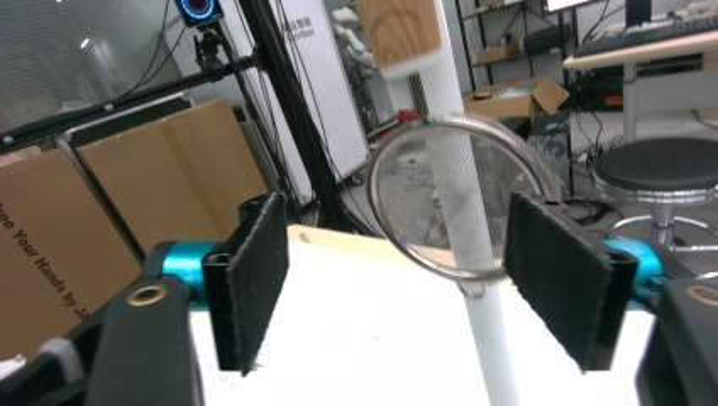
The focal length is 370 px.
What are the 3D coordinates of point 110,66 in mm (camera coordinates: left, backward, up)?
(1738, -2564, 955)

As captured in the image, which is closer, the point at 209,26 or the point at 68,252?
the point at 209,26

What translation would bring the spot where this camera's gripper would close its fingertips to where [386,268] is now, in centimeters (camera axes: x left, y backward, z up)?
(-3.3, -42.8, -9.0)

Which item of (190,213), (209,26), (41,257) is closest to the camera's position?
(209,26)

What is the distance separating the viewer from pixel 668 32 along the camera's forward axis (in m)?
1.17

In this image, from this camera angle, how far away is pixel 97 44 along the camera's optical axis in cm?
249.1

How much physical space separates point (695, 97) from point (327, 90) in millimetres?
1808

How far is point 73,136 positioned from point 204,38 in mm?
993

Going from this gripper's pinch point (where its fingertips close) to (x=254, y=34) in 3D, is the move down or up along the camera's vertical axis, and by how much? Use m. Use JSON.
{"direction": "up", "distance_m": 0.625}

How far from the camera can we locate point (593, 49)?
1.29 metres

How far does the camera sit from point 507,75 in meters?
2.84

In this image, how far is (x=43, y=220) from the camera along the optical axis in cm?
155.2

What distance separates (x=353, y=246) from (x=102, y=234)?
62.81 inches

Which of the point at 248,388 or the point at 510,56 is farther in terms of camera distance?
the point at 510,56

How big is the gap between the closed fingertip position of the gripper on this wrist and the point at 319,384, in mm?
338

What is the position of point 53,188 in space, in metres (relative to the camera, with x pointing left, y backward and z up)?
(1.314, -1.573, 0.060)

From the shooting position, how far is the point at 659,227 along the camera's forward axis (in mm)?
1095

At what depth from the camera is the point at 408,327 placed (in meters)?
0.42

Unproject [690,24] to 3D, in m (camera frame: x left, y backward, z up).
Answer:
(-1.066, -1.180, 0.574)

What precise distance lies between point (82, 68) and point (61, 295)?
1649mm

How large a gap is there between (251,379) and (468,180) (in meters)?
0.39

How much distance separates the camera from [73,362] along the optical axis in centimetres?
8.3

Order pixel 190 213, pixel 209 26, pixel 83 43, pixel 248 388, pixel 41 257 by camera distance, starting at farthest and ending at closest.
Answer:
pixel 83 43 → pixel 190 213 → pixel 41 257 → pixel 209 26 → pixel 248 388

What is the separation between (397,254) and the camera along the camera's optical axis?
0.56 metres

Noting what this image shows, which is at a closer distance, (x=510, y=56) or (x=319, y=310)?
(x=319, y=310)

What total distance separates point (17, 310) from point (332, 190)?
1396mm

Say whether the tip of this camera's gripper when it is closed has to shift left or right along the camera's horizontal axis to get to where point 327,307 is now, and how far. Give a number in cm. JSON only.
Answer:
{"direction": "left", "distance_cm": 5.1}
